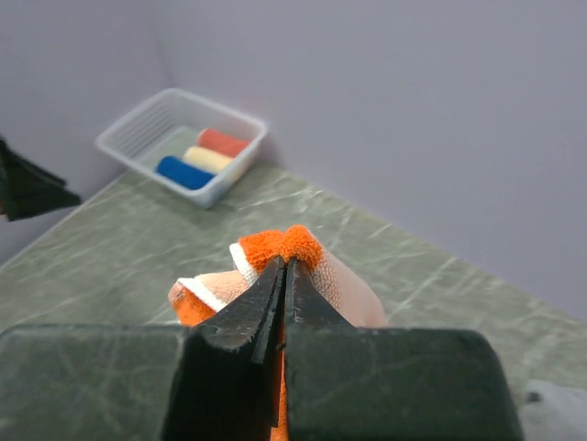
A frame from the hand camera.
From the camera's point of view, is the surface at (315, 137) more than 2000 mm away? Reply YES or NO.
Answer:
NO
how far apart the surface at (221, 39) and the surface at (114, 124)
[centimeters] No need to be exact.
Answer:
I get 35 cm.
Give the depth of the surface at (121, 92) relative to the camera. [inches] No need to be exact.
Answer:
I'd say 34 in.
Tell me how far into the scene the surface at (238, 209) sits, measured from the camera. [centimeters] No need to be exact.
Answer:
That's 84 cm.
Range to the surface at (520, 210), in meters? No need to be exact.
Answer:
Estimated at 0.59 m.
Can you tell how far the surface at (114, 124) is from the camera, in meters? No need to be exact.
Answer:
0.88 m, roughly.
